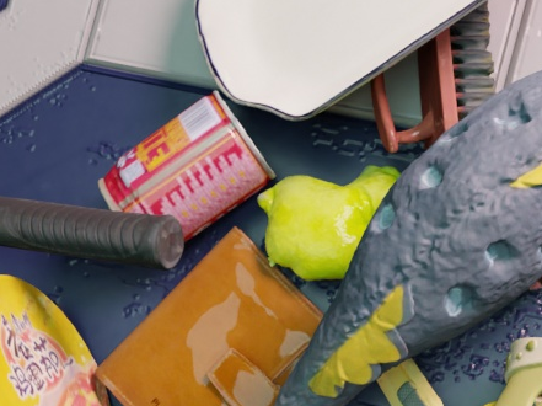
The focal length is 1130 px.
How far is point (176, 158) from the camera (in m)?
0.667
